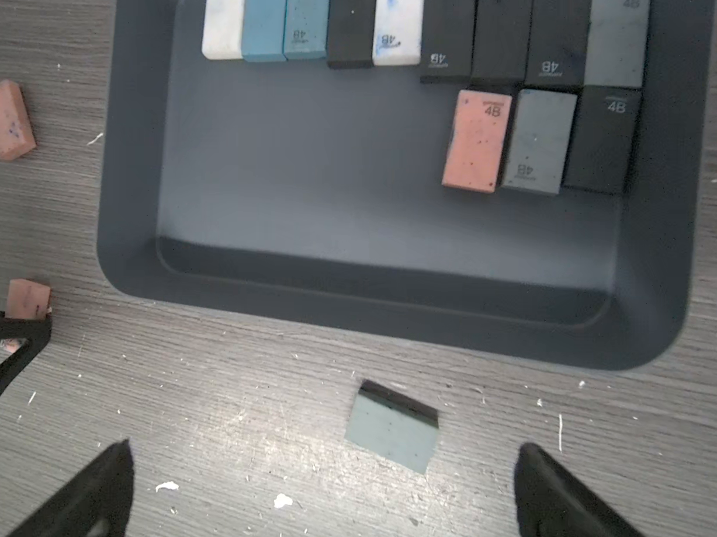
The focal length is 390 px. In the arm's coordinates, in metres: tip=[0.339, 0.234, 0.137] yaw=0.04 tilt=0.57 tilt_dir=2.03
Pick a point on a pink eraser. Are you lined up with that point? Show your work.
Pink eraser: pixel (480, 107)
Going straight down, the gripper lands at: (392, 350)
Gap right in the picture ≈ 0.046 m
Gap up in the picture ≈ 0.115 m
Picture right, in the arm's axes = (cos(yaw), sin(yaw)) = (cos(0.04), sin(0.04)) = (0.999, 0.040)
Picture up, in the arm's axes = (-sin(yaw), cos(yaw)) = (-0.040, 0.999)
Move = gap right × picture right + gap up × picture up = 0.046 × (0.999, 0.040) + 0.115 × (-0.040, 0.999) = (0.041, 0.117) m
New position = tip + move = (0.339, 0.234) + (0.041, 0.117) = (0.380, 0.351) m
Length of the move = √(0.041² + 0.117²) = 0.124 m
Lined up (within 0.02 m)? 0.124 ≥ 0.02, so no
